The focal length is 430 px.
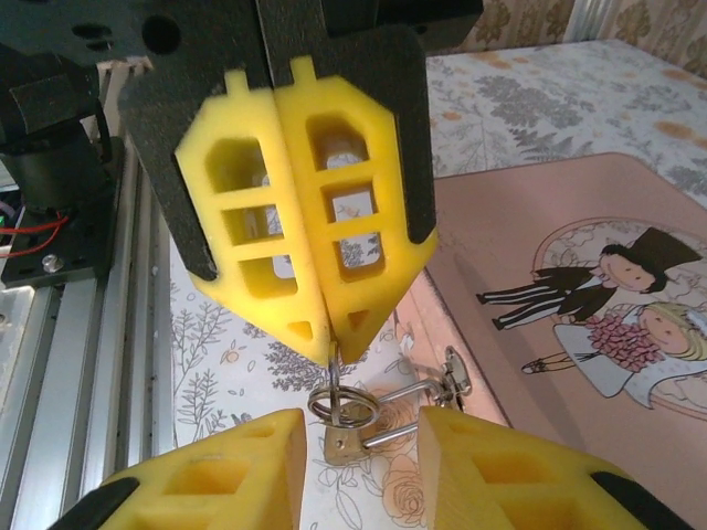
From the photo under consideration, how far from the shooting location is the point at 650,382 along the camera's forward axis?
16.6 centimetres

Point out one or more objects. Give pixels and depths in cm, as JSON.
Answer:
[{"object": "padlock", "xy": [344, 445], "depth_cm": 21.5}]

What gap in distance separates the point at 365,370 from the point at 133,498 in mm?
210

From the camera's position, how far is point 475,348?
17.7 cm

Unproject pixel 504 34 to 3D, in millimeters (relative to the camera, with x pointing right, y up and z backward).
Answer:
(252, 393, -731)

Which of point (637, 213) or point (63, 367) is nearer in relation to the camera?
point (637, 213)

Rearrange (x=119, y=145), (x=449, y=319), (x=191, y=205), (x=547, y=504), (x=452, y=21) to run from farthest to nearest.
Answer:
1. (x=119, y=145)
2. (x=449, y=319)
3. (x=452, y=21)
4. (x=191, y=205)
5. (x=547, y=504)

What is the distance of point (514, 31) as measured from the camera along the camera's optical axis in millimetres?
733

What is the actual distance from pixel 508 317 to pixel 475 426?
11.9 cm

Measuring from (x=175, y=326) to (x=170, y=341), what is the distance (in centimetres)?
1.1

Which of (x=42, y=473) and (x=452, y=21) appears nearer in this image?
(x=452, y=21)

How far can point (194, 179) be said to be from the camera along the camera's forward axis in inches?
3.01

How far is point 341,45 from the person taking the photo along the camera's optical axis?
2.69 inches

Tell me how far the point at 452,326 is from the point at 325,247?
0.115 metres

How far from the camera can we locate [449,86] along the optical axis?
0.559 metres

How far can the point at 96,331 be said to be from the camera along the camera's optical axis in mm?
288

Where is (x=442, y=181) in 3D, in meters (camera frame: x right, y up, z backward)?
(0.051, 0.050, -0.259)

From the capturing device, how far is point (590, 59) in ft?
2.095
